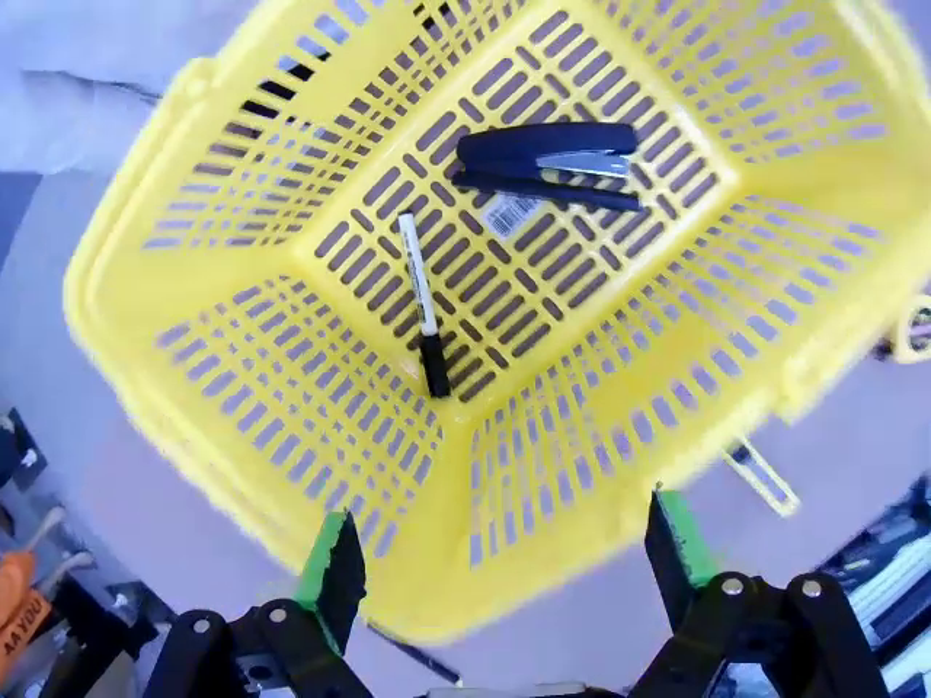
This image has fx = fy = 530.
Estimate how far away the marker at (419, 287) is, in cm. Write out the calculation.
Actual size ≈ 13.3 cm
Endpoints: (404, 212), (441, 396)
Size in pixels = √((441 − 404)² + (396 − 212)²) = 188 px
Distance = focal length × actual size / size in pixels = 530 × 13.3 / 188 = 37.5 cm
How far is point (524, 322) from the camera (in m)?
0.37
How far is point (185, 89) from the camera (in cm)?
15.9
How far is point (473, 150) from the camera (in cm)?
30.6
